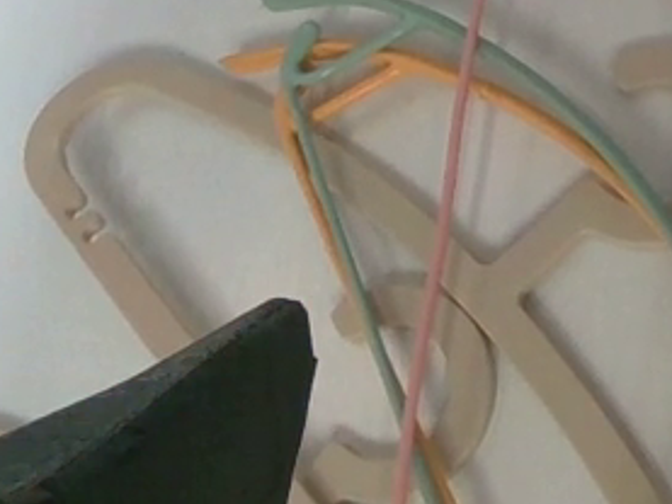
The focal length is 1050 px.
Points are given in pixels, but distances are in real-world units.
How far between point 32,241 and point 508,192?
21.5 centimetres

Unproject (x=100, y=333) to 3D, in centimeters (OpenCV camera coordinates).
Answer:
(-9.0, 3.2, 45.9)

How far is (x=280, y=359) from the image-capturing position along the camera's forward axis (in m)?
0.14

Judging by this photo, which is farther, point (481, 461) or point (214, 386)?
point (481, 461)

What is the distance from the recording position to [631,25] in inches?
15.32

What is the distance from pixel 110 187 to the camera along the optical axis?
483 millimetres

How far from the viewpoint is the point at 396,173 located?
1.367 feet

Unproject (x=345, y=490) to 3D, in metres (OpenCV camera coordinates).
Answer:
(0.005, 0.083, 0.382)

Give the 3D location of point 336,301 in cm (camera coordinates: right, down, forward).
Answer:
(0.2, 1.9, 41.3)

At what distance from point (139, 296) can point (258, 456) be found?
0.32 metres

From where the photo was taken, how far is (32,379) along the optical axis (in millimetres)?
468

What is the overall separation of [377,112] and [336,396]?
11.5 centimetres

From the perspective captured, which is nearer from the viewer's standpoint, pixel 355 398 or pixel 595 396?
pixel 595 396

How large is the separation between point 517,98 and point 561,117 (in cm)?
2.0

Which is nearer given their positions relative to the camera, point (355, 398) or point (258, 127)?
point (355, 398)

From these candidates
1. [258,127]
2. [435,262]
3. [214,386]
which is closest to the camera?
[214,386]

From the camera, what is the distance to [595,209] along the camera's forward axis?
370 mm

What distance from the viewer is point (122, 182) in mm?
481

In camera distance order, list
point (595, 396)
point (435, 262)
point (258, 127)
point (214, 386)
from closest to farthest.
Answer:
point (214, 386) < point (595, 396) < point (435, 262) < point (258, 127)

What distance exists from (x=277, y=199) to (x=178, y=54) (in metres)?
0.10

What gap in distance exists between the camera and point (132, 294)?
452mm

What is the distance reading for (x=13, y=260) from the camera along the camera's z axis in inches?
19.50
